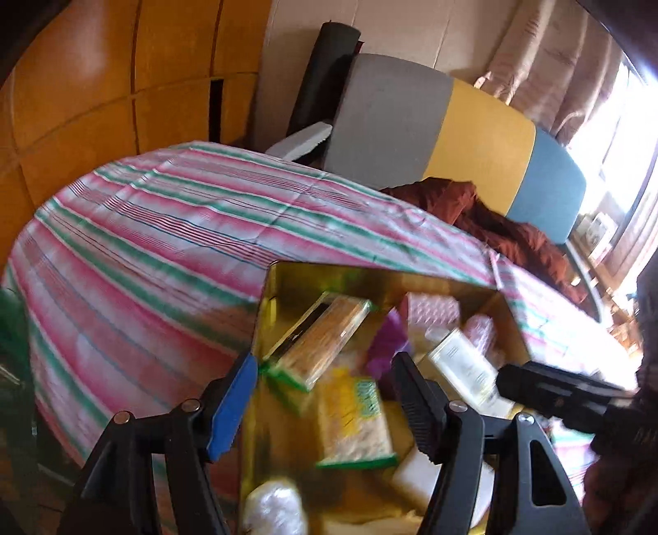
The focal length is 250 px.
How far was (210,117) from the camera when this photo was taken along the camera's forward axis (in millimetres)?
806

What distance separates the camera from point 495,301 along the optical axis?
25.8cm

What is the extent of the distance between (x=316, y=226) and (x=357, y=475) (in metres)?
0.30

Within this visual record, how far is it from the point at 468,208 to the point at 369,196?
0.29 metres

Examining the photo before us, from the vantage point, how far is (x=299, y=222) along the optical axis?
348 millimetres

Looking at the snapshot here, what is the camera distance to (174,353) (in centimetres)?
19.9

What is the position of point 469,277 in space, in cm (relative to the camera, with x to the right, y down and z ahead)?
(22.2, -1.5, 33.9)

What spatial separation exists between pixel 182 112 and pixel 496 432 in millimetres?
1052

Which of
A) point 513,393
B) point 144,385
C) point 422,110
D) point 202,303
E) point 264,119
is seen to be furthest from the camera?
point 264,119

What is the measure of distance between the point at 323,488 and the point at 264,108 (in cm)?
143.9

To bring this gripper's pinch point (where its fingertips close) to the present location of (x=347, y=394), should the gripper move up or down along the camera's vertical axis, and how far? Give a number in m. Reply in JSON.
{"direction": "down", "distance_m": 0.048}

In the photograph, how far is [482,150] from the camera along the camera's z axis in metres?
0.69

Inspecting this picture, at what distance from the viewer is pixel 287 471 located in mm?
155

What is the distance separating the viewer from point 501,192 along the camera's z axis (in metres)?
0.74

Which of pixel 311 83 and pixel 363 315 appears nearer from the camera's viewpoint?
pixel 363 315

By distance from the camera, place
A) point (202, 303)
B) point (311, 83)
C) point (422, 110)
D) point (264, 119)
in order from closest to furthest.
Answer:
point (202, 303) → point (422, 110) → point (311, 83) → point (264, 119)

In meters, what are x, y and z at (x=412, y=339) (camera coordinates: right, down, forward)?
(0.089, 0.052, 0.238)

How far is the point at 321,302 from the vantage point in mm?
237

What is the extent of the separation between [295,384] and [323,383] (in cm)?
2.5

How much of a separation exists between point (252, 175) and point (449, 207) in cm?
42.5

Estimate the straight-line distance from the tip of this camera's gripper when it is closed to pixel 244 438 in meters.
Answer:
0.08

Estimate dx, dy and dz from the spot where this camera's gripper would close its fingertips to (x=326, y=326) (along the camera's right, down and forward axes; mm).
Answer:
(3, -2, 80)

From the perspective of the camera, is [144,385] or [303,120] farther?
[303,120]

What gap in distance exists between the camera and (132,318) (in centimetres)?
20.8

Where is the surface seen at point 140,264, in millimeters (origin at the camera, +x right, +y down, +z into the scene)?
(-228, -29, 253)

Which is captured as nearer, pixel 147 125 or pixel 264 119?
pixel 147 125

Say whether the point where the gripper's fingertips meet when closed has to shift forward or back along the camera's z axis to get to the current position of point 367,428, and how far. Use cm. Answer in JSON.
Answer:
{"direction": "forward", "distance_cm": 3.6}
